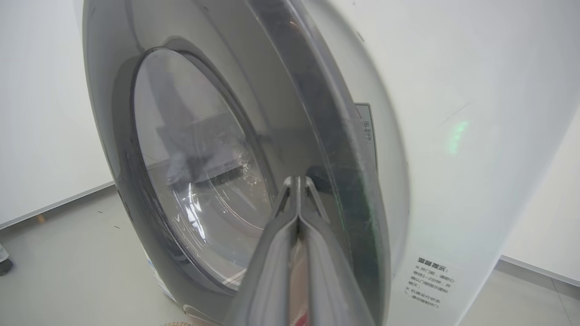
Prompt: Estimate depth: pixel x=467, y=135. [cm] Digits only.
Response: 12.7

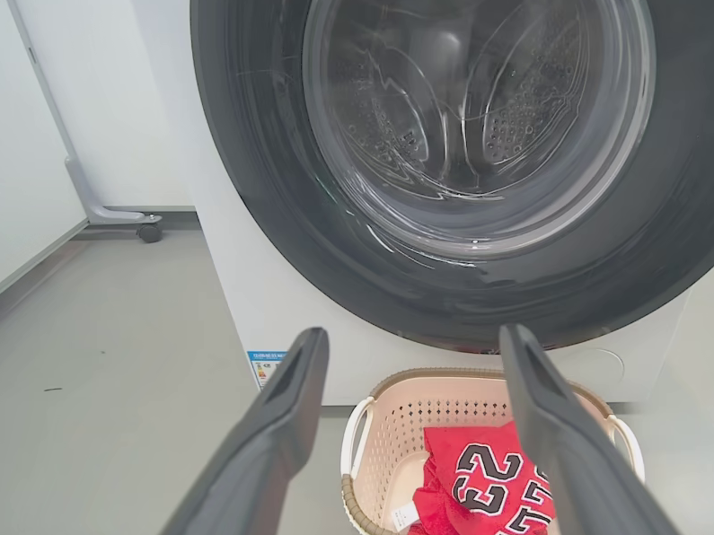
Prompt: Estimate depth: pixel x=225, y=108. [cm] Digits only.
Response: 43.4

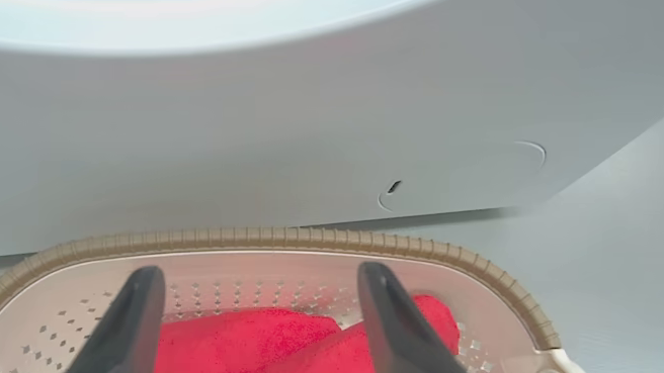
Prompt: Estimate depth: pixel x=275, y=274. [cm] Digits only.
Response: 24.4

